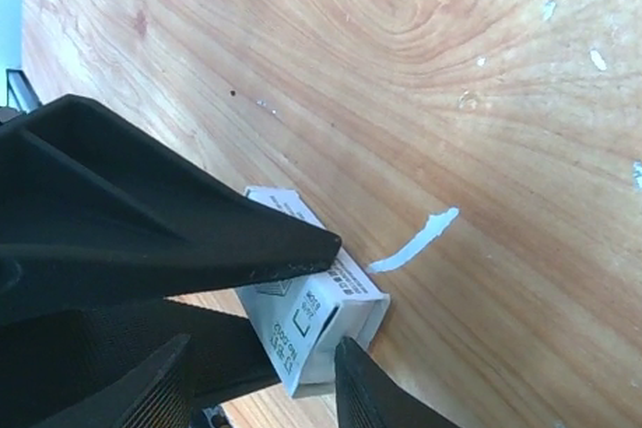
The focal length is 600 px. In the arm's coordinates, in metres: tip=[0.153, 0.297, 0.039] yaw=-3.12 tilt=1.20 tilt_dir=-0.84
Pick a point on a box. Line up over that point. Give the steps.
Box: at (316, 308)
Spot straight below the gripper: (352, 337)
Gap right in the picture ≈ 0.005 m, ignoring height (the point only appears left of the landing spot because of the viewpoint)
Gap up in the picture ≈ 0.010 m
Picture right, in the arm's axes = (cos(yaw), sin(yaw)) = (cos(-3.12), sin(-3.12)) = (-1.000, -0.022)
Picture up, in the arm's axes = (-sin(yaw), cos(yaw)) = (0.022, -1.000)
Move = gap right × picture right + gap up × picture up = 0.005 × (-1.000, -0.022) + 0.010 × (0.022, -1.000) = (-0.005, -0.010) m
New position = tip + move = (0.153, 0.297) + (-0.005, -0.010) = (0.148, 0.287) m
Length of the move = √((-0.005)² + (-0.010)²) = 0.011 m
Already lined up (within 0.02 m)? 0.011 < 0.02, so yes
